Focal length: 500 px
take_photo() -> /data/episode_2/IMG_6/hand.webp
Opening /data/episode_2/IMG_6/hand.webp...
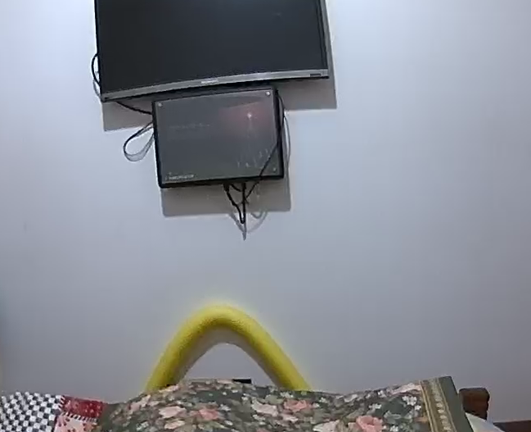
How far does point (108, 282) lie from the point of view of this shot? 1.7 metres
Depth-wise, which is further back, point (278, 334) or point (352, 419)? point (278, 334)
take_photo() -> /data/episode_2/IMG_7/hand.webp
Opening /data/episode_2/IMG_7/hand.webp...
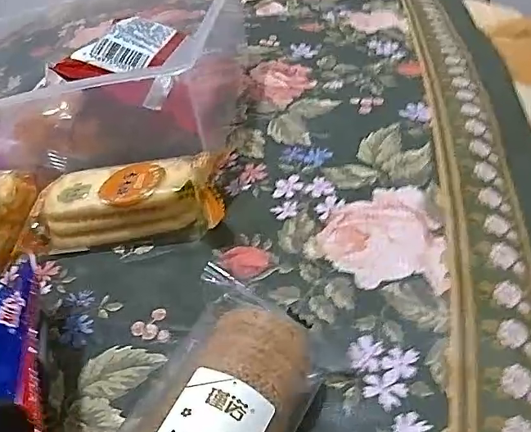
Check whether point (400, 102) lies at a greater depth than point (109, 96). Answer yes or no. yes
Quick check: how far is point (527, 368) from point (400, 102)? 0.2 metres
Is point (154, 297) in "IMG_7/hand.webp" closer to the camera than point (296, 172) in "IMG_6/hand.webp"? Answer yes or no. yes
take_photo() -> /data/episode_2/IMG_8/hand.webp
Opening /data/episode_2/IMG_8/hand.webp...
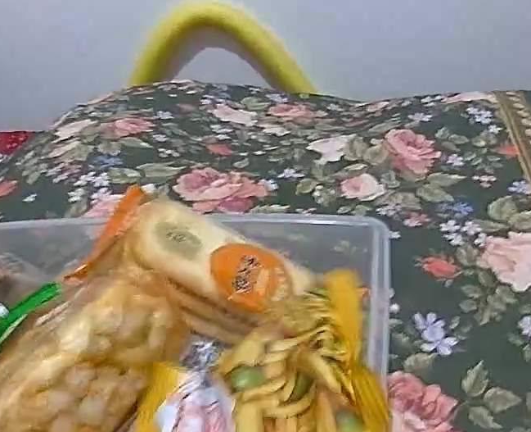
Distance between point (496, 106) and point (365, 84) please 0.9 metres
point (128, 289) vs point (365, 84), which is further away point (365, 84)
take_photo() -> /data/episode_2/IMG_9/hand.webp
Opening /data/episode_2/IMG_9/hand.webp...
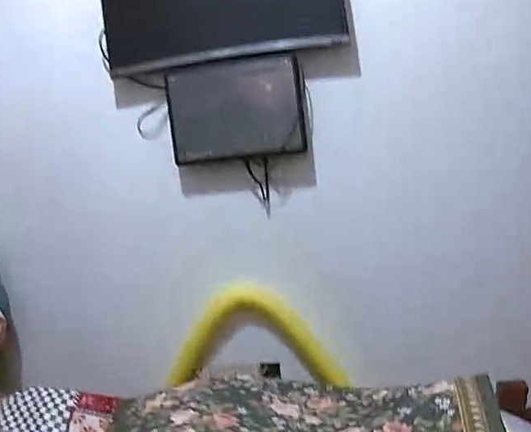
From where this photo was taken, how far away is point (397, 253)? 1.5 metres
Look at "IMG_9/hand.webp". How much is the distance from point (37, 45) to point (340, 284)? 1.3 metres
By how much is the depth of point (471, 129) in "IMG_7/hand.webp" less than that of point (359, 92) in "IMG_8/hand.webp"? 1.1 metres
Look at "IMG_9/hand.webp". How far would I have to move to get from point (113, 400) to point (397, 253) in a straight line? 0.9 metres
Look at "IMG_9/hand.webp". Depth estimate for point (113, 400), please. 1.0 metres
